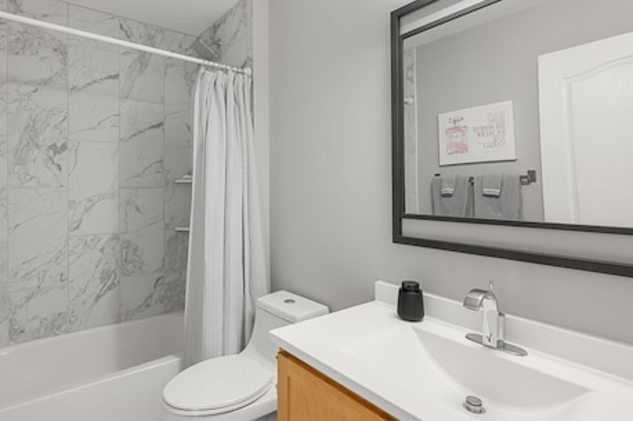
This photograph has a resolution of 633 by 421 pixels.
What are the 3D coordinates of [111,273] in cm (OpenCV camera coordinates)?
(-139, 43, 217)

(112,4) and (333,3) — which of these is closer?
(333,3)

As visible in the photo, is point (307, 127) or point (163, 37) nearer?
point (307, 127)

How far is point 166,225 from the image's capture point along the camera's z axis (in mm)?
2407

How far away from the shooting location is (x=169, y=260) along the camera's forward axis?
2.44m

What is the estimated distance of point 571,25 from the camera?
97 centimetres

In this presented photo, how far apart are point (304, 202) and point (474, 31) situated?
0.99 meters

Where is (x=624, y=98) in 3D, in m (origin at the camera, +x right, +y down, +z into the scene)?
(0.72, -0.27, 0.92)

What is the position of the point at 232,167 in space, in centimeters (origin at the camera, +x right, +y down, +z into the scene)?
(-45, -23, 176)

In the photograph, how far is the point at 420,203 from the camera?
131 cm

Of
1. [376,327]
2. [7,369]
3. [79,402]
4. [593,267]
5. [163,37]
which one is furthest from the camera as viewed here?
[163,37]

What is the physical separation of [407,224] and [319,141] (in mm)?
584

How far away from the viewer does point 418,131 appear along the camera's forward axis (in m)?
1.30

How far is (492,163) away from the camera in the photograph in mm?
1136

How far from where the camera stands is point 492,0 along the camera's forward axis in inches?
43.4

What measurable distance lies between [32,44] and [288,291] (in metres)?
2.10

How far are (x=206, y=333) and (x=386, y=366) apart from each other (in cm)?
99

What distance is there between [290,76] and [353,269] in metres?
1.04

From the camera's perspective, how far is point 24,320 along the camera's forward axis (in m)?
1.86

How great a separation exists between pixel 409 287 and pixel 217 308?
97 cm

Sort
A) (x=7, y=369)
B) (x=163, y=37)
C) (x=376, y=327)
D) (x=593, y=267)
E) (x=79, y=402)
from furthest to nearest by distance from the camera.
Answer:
(x=163, y=37) → (x=7, y=369) → (x=79, y=402) → (x=376, y=327) → (x=593, y=267)

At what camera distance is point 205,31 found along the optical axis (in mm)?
2371

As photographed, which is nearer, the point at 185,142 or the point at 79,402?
the point at 79,402
